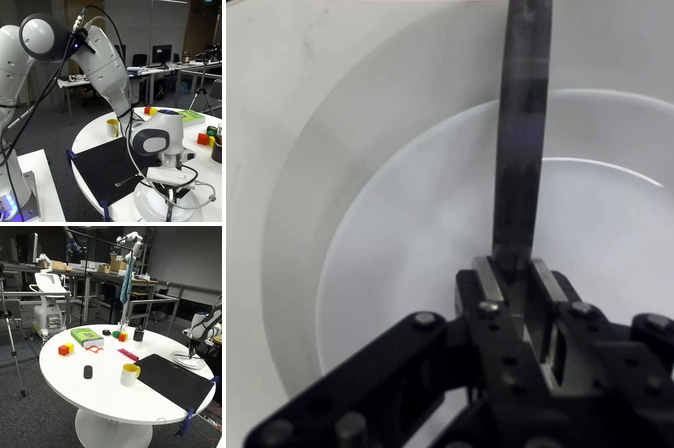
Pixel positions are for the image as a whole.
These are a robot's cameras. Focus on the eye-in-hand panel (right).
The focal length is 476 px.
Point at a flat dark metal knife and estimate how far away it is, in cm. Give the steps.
Pixel: (522, 129)
Edges: (497, 138), (544, 142)
Span in the image = √((544 − 497)² + (142 − 138)²) = 47 px
Physical span ≈ 1.5 cm
Distance = focal length × physical span / span in the image = 476 × 1.5 / 47 = 15.2 cm
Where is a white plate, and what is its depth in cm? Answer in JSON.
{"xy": [298, 226], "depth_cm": 19.9}
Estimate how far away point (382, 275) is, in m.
0.20
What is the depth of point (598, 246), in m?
0.19
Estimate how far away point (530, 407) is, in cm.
8.6
